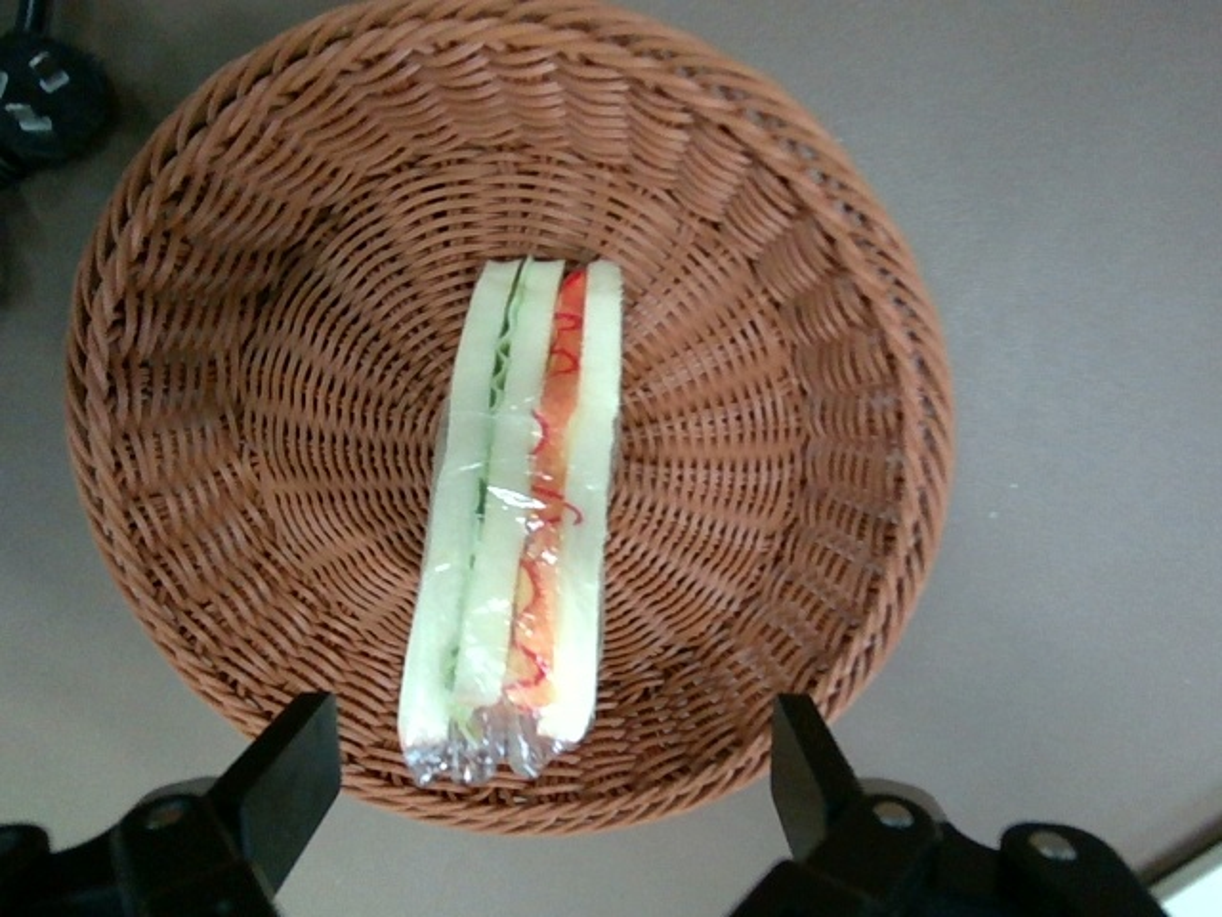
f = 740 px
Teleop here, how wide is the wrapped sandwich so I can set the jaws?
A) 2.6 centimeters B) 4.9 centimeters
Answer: B)
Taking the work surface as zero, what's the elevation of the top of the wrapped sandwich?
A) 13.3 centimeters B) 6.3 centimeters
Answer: A)
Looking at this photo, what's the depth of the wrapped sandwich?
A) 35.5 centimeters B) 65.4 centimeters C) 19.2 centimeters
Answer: C)
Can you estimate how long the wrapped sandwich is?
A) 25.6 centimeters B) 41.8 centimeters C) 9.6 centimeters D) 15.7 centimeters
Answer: D)
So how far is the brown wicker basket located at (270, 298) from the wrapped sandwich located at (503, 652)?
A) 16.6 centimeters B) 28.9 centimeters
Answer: A)
